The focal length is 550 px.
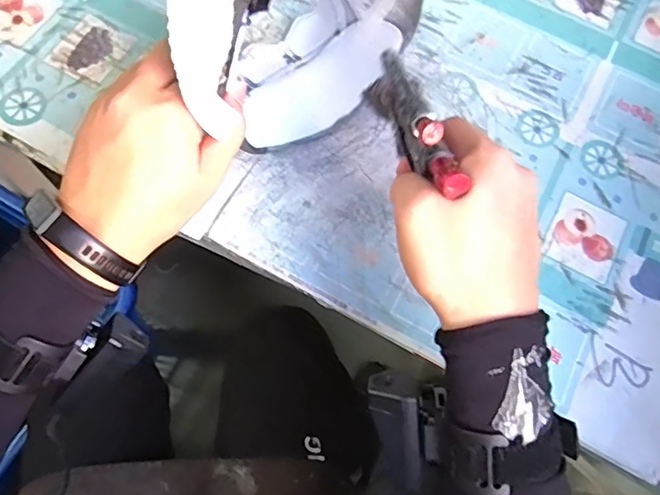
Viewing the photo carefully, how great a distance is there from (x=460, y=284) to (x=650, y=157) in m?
0.345

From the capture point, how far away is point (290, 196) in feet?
1.554

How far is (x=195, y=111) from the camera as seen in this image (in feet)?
1.024

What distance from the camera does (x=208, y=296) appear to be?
1.196 meters

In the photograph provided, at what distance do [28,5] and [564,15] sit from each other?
535mm

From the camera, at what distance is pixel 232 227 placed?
0.460m

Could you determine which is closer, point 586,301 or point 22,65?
point 586,301

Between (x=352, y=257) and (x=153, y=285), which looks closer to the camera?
(x=352, y=257)

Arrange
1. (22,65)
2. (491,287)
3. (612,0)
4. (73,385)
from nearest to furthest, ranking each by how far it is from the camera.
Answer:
(491,287)
(73,385)
(22,65)
(612,0)

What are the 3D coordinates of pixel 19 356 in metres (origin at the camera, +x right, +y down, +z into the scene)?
(-0.174, 0.061, 0.308)

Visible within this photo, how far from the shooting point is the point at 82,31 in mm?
529

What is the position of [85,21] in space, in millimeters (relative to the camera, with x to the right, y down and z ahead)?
(-236, -218, 532)

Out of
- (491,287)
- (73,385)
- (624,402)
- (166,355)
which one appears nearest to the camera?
(491,287)

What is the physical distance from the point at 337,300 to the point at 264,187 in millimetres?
118

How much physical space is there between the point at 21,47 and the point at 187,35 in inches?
13.12

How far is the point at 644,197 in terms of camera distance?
49.2 centimetres

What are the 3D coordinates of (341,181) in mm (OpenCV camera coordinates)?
(10, -58, 483)

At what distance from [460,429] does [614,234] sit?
0.933 ft

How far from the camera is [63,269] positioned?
12.10 inches

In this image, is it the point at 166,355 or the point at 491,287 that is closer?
the point at 491,287

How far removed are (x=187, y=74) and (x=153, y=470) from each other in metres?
0.475

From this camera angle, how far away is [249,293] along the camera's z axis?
1.200 m

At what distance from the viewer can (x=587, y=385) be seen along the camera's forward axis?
431 millimetres
